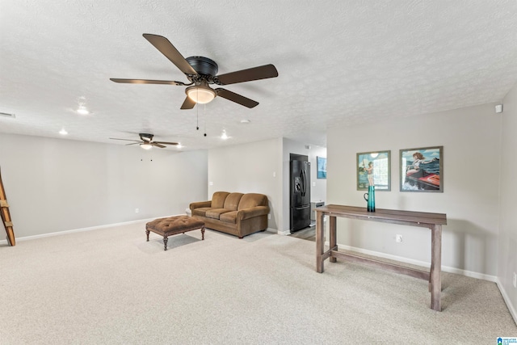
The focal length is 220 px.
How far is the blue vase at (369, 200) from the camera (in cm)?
296.9
